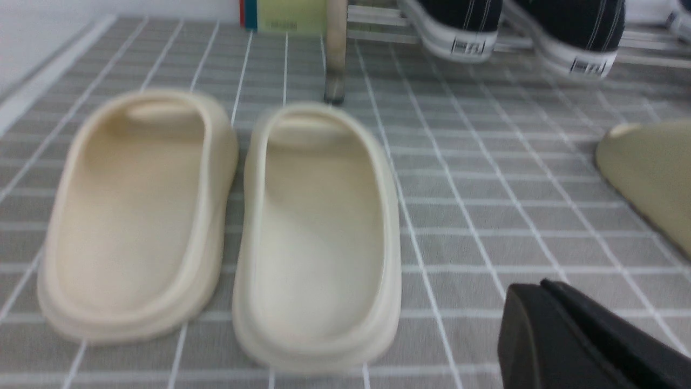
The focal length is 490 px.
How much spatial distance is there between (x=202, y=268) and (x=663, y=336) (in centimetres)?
27.1

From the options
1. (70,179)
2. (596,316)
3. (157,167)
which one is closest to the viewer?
(596,316)

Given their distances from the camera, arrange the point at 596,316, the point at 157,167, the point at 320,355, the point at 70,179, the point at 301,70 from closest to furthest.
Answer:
the point at 596,316, the point at 320,355, the point at 70,179, the point at 157,167, the point at 301,70

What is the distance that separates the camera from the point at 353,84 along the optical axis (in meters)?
0.55

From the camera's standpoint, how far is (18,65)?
1.607 ft

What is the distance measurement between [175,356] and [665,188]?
14.59 inches

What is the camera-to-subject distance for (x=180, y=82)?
0.51 meters

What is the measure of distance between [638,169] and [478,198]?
0.14 meters

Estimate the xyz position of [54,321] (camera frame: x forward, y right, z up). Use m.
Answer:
(0.239, -0.143, -0.059)

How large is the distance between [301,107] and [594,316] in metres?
0.26

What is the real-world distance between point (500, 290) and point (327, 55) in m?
0.30

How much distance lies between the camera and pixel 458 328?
0.917ft

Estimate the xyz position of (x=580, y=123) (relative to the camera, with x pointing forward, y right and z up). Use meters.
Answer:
(0.530, 0.252, 0.083)

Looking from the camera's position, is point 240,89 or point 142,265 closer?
point 142,265

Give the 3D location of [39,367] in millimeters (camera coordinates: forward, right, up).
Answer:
(230, -145, -78)

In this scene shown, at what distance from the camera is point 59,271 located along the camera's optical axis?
0.25 meters

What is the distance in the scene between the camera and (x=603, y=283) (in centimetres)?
32.6

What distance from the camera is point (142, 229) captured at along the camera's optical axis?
11.48 inches

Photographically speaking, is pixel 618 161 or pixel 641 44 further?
pixel 641 44

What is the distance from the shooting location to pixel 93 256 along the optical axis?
268mm

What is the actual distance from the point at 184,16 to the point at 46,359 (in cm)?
53.5

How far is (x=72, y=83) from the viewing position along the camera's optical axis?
474 millimetres

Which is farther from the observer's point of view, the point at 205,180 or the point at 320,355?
the point at 205,180
